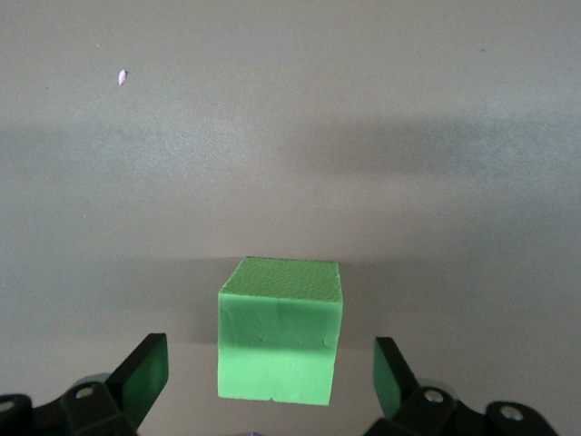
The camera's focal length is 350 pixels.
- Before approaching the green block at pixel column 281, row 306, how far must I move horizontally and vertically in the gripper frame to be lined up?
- Right by 5 millimetres / up by 20 millimetres.
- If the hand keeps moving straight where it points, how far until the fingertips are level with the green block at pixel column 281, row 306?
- Around 10 millimetres.
